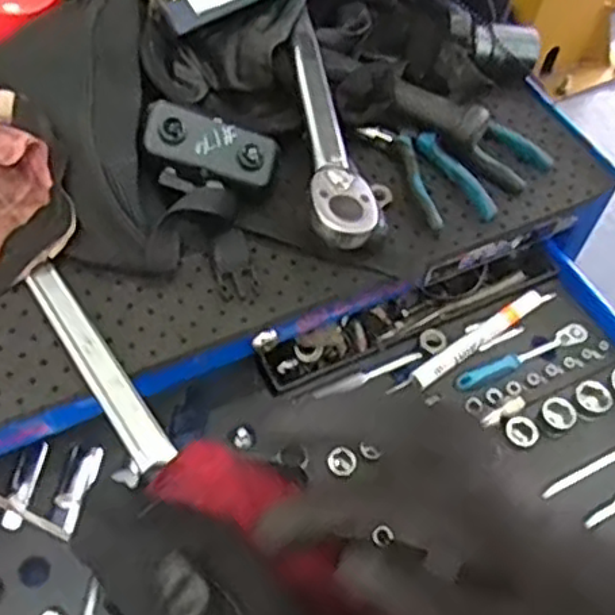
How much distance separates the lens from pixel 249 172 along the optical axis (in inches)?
22.95

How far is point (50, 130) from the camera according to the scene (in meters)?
0.55

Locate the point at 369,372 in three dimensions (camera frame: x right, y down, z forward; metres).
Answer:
(0.050, 0.052, 0.626)

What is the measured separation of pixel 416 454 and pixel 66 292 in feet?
1.07

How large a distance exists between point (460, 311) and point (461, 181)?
110 millimetres

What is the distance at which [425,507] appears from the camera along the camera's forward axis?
286 millimetres

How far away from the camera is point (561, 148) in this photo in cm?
67.1

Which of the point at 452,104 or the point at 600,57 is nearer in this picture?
the point at 452,104

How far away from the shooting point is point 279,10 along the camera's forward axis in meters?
0.67

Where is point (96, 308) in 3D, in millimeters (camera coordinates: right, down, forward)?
(-147, 1, 544)

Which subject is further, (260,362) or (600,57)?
(600,57)

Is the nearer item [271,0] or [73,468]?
[73,468]

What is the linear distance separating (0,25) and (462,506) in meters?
0.61

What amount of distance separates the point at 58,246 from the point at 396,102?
11.67 inches

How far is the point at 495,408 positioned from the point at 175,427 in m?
0.25

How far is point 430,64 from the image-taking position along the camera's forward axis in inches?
25.47

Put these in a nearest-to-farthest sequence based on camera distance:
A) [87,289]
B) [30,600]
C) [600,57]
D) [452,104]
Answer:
1. [30,600]
2. [87,289]
3. [452,104]
4. [600,57]

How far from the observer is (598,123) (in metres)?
2.25

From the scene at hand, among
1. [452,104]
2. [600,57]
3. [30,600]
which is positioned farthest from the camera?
[600,57]

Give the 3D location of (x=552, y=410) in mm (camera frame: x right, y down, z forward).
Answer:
(190, 80, 602)

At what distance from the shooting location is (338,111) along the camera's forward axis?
24.51 inches

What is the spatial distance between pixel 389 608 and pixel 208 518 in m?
0.10

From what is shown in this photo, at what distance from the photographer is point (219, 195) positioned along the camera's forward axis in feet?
1.88
